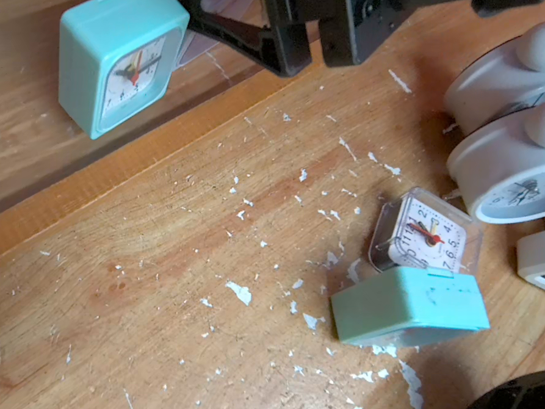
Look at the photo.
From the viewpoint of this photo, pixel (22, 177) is two hundred five millimetres away.
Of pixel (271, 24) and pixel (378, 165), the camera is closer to pixel (271, 24).
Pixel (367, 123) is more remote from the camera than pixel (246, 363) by one hundred thirty-three millimetres.
